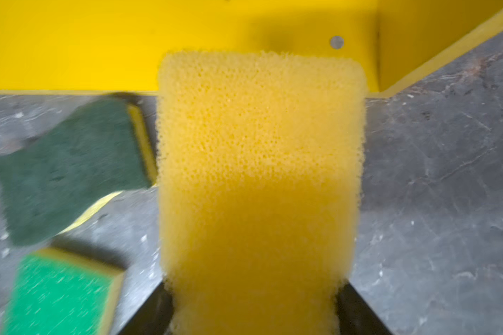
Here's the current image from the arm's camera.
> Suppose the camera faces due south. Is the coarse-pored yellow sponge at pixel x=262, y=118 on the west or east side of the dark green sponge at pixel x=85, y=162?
west
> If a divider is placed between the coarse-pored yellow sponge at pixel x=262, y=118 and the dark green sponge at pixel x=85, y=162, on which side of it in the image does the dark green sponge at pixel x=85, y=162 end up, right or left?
left
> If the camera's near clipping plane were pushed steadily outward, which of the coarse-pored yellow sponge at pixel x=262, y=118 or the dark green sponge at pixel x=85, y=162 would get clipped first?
the coarse-pored yellow sponge
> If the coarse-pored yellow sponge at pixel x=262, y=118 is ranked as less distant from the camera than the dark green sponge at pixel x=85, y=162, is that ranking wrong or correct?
correct
